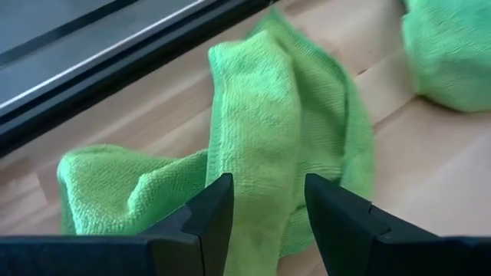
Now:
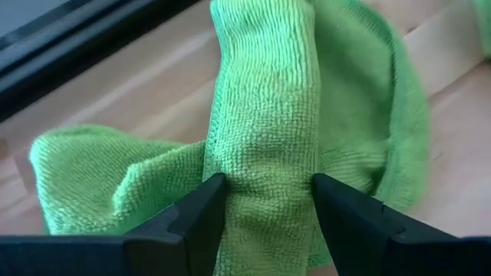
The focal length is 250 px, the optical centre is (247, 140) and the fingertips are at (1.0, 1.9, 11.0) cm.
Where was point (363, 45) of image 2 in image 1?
[324, 85]
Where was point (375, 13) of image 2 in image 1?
[334, 60]
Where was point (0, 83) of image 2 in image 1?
[31, 112]
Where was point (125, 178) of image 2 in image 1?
[137, 185]
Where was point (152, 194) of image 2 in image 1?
[158, 197]
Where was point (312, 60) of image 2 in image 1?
[296, 94]
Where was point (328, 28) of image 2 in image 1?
[297, 72]
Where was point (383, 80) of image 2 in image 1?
[339, 111]
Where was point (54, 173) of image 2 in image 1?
[81, 183]
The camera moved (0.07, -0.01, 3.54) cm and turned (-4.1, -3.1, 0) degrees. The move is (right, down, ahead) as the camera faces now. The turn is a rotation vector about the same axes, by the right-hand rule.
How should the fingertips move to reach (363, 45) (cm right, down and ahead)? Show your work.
Match in image 1: (324, 85)
Lens distortion: small
Corrected for the turn = (324, 85) rotated by (4.1, 3.1, 0) degrees = (341, 65)
Disparity in x = 341 − 363 = -22 px
Pixels from centre = 341 − 247 = 94 px
Depth = (focal length × move right − pixels from centre × move ahead) ÷ disparity = (250 × 0.07 − 94 × 3.54) ÷ (-22) = (17.5 − 332.76) ÷ (-22) = -315.26 ÷ (-22) = 14.3 cm
Right of the camera = (x − centre x) × depth ÷ focal length = (363 − 247) × 14.3 ÷ 250 = 6.6 cm
Down from the camera = (y − centre y) × depth ÷ focal length = (45 − 140) × 14.3 ÷ 250 = -5.4 cm
Offset = (right, down, depth) − fingertips = (6.6, -5.4, 14.3) − (1.0, 1.9, 11.0) = (5.6, -7.3, 3.3) cm
Between the fingers? no
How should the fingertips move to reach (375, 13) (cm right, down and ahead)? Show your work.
Match in image 1: (334, 60)
Lens distortion: small
Corrected for the turn = (334, 60) rotated by (4.1, 3.1, 0) degrees = (352, 38)
Disparity in y = 38 − 13 = 25 px
Pixels from centre = 38 − 140 = -102 px
Depth = (focal length × move down − pixels from centre × move ahead) ÷ disparity = (250 × (-0.01) − (-102) × 3.54) ÷ 25 = (-2.5 − (-361.08)) ÷ 25 = 358.58 ÷ 25 = 14.3 cm
Right of the camera ≈ 7.4 cm
Down from the camera ≈ -7.4 cm
Offset = (right, down, depth) − fingertips = (7.4, -7.4, 14.3) − (1.0, 1.9, 11.0) = (6.4, -9.3, 3.3) cm
Between the fingers? no
